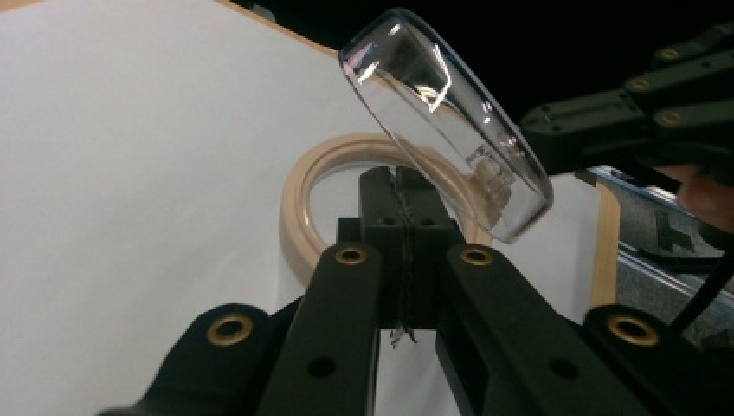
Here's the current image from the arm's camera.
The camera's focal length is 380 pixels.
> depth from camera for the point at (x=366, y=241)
roughly 8.8 centimeters
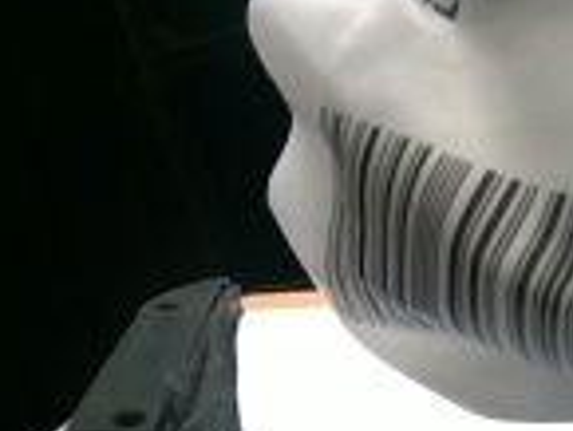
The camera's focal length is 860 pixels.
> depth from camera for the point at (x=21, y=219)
roughly 123.9 centimeters
